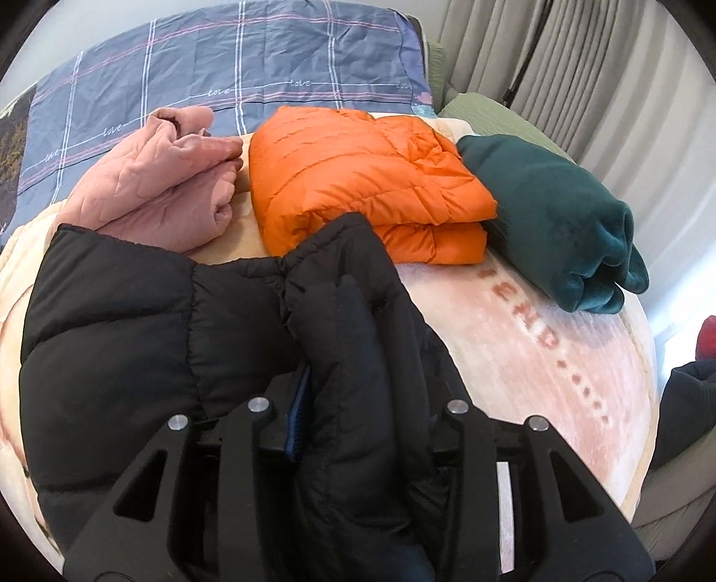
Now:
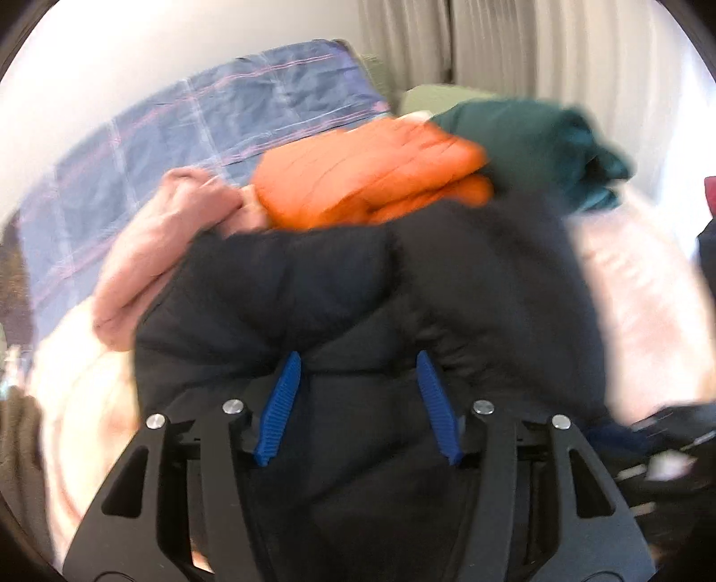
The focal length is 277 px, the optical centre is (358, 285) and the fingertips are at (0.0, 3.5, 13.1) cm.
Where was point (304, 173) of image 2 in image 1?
[295, 158]
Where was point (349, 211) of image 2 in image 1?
[306, 227]
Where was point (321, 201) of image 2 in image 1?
[284, 202]
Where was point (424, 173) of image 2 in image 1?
[412, 209]
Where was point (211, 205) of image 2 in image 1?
[178, 166]
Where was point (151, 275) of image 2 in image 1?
[101, 220]
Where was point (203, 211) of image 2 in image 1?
[167, 170]
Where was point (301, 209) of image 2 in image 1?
[267, 198]
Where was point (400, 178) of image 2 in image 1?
[380, 206]
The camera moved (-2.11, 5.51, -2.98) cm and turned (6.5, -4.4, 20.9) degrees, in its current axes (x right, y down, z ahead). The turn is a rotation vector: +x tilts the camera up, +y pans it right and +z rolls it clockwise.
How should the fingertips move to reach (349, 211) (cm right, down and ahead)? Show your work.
Match in image 1: (306, 227)
Lens distortion: small
With the camera's turn undone = (306, 227) rotated by (-6.5, 4.4, -20.9) degrees = (317, 277)
Shift in y = 277 - 211 = 66 px
Pixels from centre = 277 - 285 = -8 px
Depth = (focal length * move down - pixels from centre * move ahead) / shift = (277 * 5.51 - (-8) * (-2.98)) / 66 = (1526.27 - 23.84) / 66 = 1502.43 / 66 = 22.8 cm
Right of the camera: about -0.7 cm
Down from the camera: about -6.3 cm
From the fingertips = (right, down, depth) - fingertips = (-0.7, -6.3, 22.8) - (0.0, 3.5, 13.1) = (-0.7, -9.8, 9.7) cm
Between the fingers? no
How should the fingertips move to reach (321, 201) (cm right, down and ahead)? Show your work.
Match in image 1: (284, 202)
Lens distortion: small
With the camera's turn undone = (284, 202) rotated by (-6.5, 4.4, -20.9) degrees = (289, 262)
Shift in y = 262 - 201 = 61 px
Pixels from centre = 262 - 285 = -23 px
Depth = (focal length * move down - pixels from centre * move ahead) / shift = (277 * 5.51 - (-23) * (-2.98)) / 61 = (1526.27 - 68.54) / 61 = 1457.73 / 61 = 23.9 cm
Right of the camera: about -3.3 cm
Down from the camera: about -7.5 cm
From the fingertips = (right, down, depth) - fingertips = (-3.3, -7.5, 23.9) - (0.0, 3.5, 13.1) = (-3.3, -11.0, 10.8) cm
Between the fingers? no
